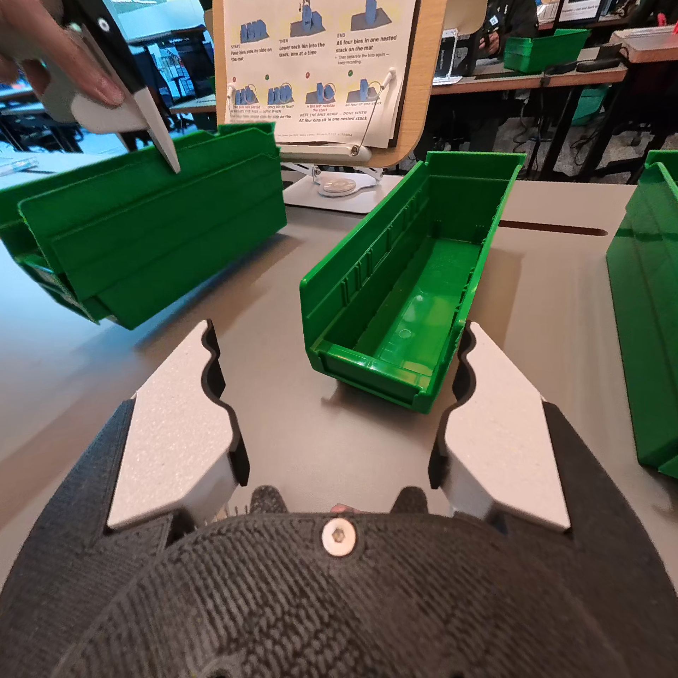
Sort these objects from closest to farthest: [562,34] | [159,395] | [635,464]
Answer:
[159,395] → [635,464] → [562,34]

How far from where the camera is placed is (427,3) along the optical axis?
1.021 feet

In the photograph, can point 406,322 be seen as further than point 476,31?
No

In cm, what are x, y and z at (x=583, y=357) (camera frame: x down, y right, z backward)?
(1.6, 20.9, -24.3)

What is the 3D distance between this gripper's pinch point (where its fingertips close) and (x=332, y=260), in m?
0.069

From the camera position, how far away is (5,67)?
0.199 m

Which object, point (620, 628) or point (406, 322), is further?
point (406, 322)

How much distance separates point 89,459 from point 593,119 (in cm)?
416.7

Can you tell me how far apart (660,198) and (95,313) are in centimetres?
49.8

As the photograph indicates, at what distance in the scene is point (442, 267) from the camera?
0.350 m

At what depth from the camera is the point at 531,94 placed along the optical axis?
3.939 feet

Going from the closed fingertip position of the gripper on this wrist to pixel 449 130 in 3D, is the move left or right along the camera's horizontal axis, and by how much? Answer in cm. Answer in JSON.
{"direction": "right", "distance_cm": 58.5}

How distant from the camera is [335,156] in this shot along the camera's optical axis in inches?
15.31

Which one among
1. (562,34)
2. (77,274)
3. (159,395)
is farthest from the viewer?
(562,34)

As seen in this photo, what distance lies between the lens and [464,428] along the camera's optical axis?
0.074 metres

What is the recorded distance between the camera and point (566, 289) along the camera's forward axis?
302 millimetres

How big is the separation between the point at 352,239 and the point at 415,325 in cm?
11.3

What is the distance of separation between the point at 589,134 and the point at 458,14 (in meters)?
2.237

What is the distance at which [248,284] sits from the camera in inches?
14.70

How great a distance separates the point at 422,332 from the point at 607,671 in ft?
0.834

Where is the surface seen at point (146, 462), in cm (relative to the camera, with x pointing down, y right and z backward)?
(2.8, -4.4, -6.5)

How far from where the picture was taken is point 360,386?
21.8 centimetres

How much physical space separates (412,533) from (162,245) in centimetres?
33.3

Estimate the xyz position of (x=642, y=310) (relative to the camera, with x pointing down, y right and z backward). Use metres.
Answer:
(-0.022, 0.237, -0.222)

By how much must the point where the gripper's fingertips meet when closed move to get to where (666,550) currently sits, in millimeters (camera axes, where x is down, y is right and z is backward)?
(130, 179, -2)

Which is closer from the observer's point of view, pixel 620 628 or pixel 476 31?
pixel 620 628

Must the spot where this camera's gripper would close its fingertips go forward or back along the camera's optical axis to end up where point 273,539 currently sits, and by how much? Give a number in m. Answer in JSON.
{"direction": "back", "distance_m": 0.103}
